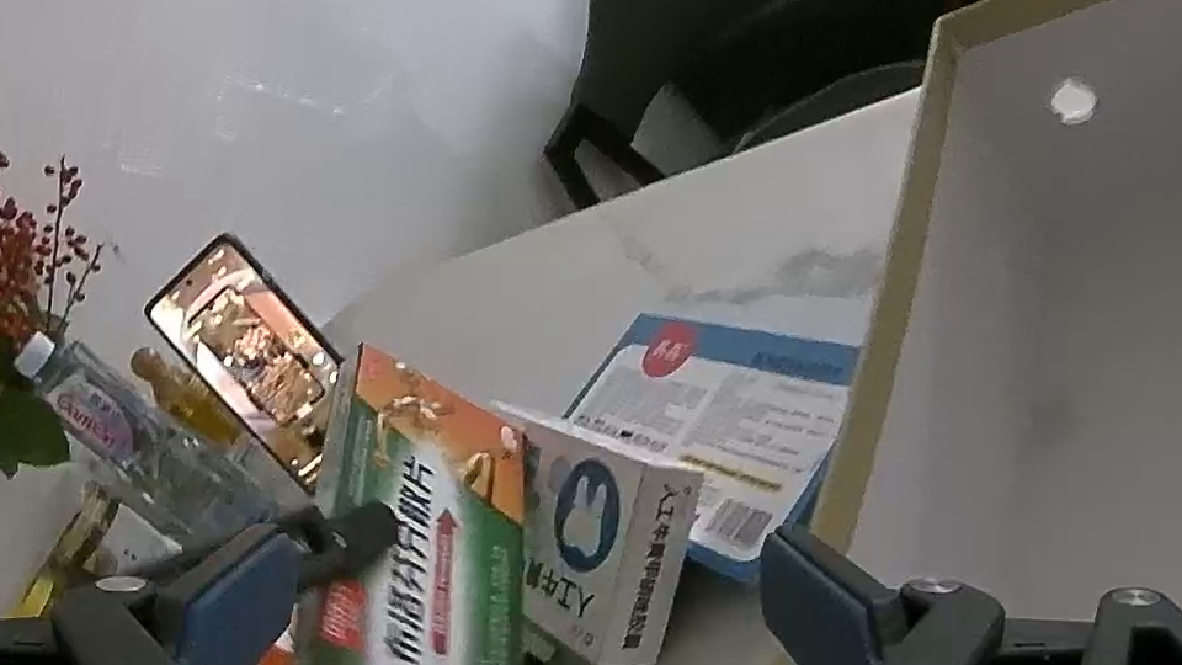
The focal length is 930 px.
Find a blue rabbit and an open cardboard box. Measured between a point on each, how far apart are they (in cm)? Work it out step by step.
Blue rabbit: pixel (618, 556), depth ≈ 32.5 cm
Open cardboard box: pixel (988, 235), depth ≈ 27.5 cm
Offset across the image ≈ 16.2 cm
Depth offset = 32.5 − 27.5 = 5.0 cm
Straight-line distance = √(offset across the image² + depth offset²) = √(16.2² + 5.0²) = 17.0 cm
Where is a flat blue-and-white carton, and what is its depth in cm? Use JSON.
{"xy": [717, 395], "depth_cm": 39.3}
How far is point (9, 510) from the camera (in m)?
0.673
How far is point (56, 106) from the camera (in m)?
0.772
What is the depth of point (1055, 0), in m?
0.255
